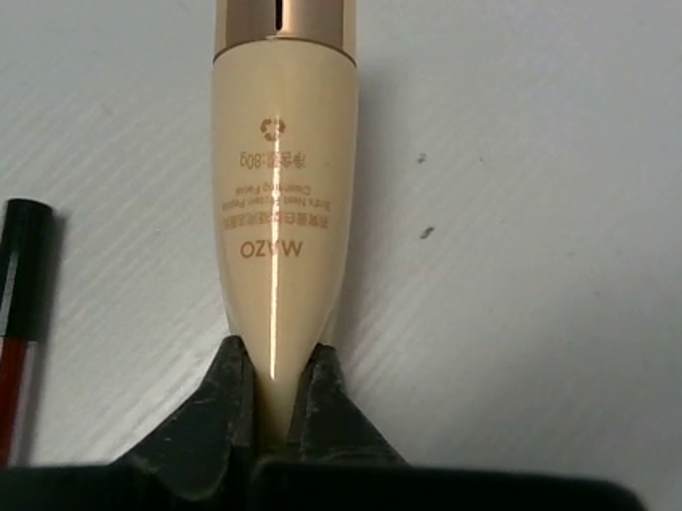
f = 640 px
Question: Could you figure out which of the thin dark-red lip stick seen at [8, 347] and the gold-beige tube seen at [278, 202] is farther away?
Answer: the thin dark-red lip stick

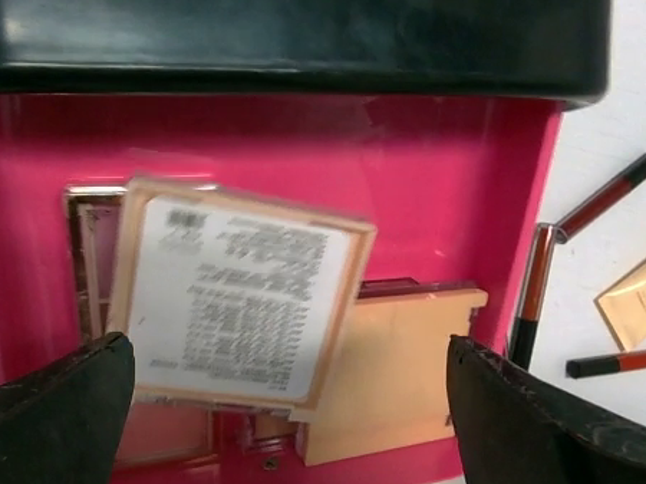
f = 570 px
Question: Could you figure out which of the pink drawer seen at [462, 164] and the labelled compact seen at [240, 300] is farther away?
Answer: the pink drawer

